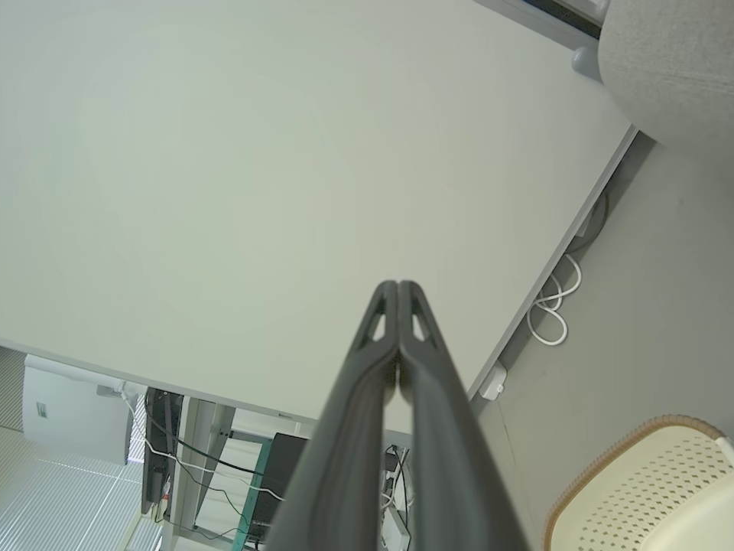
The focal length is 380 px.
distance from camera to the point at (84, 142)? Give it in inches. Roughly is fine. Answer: Close to 26 in.
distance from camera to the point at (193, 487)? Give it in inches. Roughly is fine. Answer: Close to 56 in.
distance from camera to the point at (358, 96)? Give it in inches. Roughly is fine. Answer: Close to 24 in.
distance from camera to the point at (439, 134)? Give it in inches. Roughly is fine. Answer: Close to 25 in.
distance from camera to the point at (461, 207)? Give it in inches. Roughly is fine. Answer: Close to 28 in.
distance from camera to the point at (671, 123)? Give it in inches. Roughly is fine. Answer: Close to 11 in.
